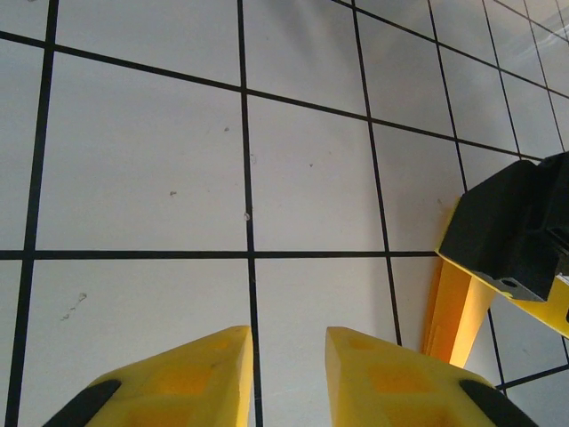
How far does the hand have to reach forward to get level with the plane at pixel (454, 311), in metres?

0.111

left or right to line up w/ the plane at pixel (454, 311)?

right

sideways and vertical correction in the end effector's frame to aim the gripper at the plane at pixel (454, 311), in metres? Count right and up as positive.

0.112, -0.087

